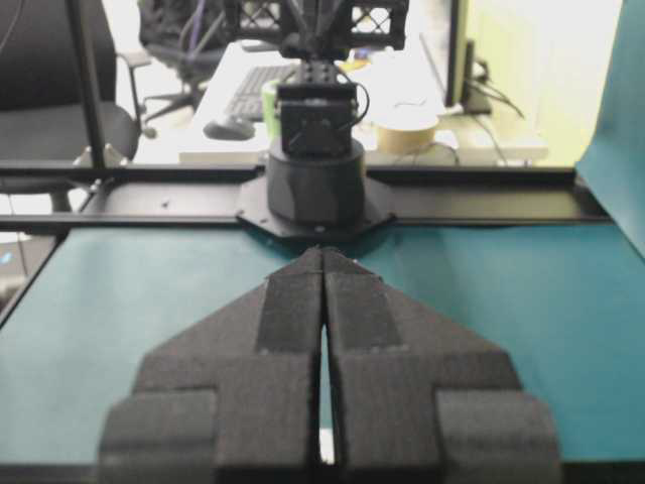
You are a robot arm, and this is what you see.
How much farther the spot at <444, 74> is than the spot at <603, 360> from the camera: 638 mm.
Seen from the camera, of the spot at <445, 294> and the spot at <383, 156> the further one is the spot at <383, 156>.
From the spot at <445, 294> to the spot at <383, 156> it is 456 mm.
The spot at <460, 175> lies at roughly 794 mm from the camera.
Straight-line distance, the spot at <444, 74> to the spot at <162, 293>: 740 mm.
